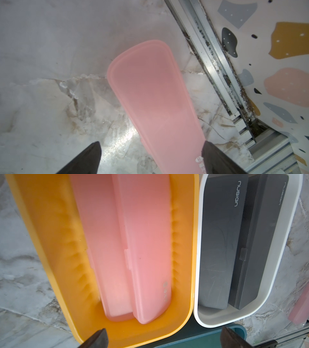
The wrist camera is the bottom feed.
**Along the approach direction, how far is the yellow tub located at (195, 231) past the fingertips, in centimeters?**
~8.1 centimeters.

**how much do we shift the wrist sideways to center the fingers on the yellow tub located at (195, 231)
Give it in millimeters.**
37 millimeters right.

